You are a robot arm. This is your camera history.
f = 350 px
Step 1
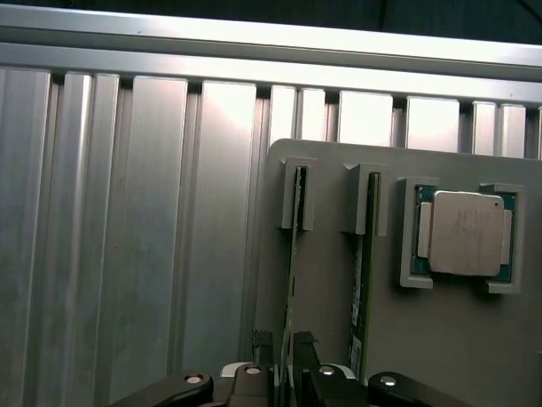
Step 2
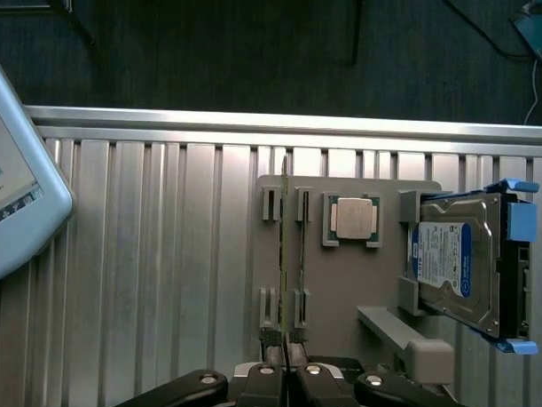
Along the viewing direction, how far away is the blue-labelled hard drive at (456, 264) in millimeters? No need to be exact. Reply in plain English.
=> The distance from the camera to the blue-labelled hard drive at (456, 264) is 286 mm.
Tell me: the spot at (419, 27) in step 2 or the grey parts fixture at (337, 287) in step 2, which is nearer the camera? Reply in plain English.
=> Of the two, the spot at (419, 27) in step 2 and the grey parts fixture at (337, 287) in step 2, the one nearest the camera is the grey parts fixture at (337, 287) in step 2.
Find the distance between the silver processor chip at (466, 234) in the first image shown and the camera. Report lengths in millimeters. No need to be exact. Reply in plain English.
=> The silver processor chip at (466, 234) in the first image shown sits 180 mm from the camera.
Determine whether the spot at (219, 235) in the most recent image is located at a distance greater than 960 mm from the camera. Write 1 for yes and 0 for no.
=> 0
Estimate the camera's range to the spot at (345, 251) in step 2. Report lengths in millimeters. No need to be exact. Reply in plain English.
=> From the lens, the spot at (345, 251) in step 2 is about 383 mm away.
